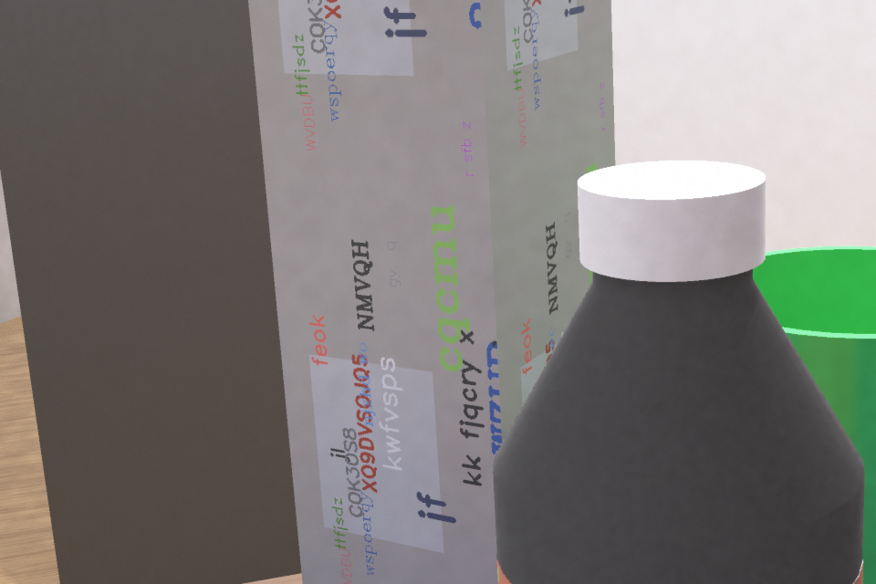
Which sits in front relative to the camera, the spot at pixel (30, 402) or the spot at pixel (260, 177)?
Answer:
The spot at pixel (260, 177)
The bottle at (676, 408) is how far from the camera?
Answer:
Roughly 8.7 in
Determine whether the spot at pixel (270, 342) or the spot at pixel (695, 550) is closer to the camera.
Answer:
The spot at pixel (695, 550)
Quick one: the spot at pixel (774, 413) or the spot at pixel (595, 49), which is farther out from the camera?
Answer:
The spot at pixel (595, 49)
how far away is the spot at pixel (97, 396) from the camera in this shot
Answer:
Roughly 76.5 in
